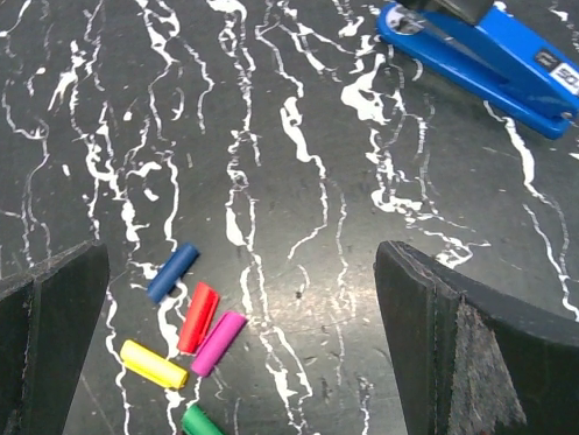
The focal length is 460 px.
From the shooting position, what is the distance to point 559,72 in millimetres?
282

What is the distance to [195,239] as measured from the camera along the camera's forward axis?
301mm

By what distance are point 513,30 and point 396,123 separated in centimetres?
8.9

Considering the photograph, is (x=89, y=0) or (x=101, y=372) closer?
(x=101, y=372)

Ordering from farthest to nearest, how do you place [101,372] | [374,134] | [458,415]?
[374,134]
[101,372]
[458,415]

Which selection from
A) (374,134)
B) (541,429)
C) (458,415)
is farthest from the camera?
(374,134)

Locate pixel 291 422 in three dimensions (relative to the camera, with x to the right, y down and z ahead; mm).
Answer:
(1, 117, 266)

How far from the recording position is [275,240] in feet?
0.979

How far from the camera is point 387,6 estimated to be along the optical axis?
1.120 feet

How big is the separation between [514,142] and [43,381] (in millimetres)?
306

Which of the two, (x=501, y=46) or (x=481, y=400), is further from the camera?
(x=501, y=46)

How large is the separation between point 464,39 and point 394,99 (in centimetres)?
5.8

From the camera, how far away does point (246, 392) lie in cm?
27.2

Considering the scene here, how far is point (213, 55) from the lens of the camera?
345mm

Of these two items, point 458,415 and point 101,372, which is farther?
point 101,372

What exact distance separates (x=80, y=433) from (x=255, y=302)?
0.420ft

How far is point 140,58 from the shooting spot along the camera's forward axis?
0.348m

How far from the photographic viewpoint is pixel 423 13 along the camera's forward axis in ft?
0.982

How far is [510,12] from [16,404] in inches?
15.16

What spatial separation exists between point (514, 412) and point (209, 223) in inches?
9.77

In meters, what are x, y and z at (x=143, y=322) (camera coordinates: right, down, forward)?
(-0.092, 0.066, 0.286)

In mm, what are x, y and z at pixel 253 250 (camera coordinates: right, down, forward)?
(-24, 21, 297)

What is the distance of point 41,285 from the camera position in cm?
9.9
